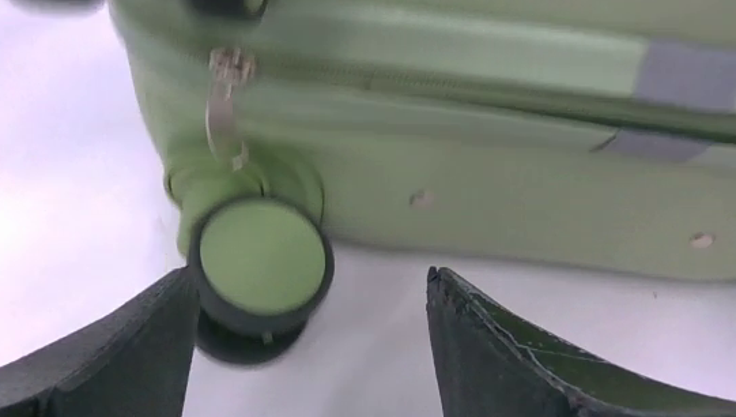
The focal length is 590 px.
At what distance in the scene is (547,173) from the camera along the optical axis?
0.224 metres

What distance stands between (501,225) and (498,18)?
4.10 inches

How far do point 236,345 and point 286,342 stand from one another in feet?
0.069

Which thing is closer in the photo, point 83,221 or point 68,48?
point 83,221

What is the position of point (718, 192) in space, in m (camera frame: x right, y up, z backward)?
(0.131, 0.006, -0.231)

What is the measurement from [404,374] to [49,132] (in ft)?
0.731

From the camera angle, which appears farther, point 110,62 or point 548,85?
point 110,62

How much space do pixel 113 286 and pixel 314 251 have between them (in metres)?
0.096

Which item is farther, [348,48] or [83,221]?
[83,221]

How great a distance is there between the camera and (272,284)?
21.4 cm

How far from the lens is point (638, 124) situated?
20.0 centimetres

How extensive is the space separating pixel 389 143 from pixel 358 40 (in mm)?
48

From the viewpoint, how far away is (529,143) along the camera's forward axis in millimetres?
209

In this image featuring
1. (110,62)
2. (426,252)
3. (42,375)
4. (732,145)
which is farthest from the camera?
(110,62)

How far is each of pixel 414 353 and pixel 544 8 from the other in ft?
0.484

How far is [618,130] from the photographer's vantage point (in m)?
0.200

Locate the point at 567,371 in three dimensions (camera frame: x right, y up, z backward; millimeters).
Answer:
(28, -23, -84)

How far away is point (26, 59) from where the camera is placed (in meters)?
0.336

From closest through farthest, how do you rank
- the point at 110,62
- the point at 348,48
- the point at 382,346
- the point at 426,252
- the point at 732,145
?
1. the point at 348,48
2. the point at 732,145
3. the point at 382,346
4. the point at 426,252
5. the point at 110,62

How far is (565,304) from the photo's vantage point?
11.22 inches

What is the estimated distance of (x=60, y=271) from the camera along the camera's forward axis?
9.85 inches

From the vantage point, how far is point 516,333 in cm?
10.0

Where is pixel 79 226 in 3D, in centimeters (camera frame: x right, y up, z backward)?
(-13.6, -0.9, -26.7)
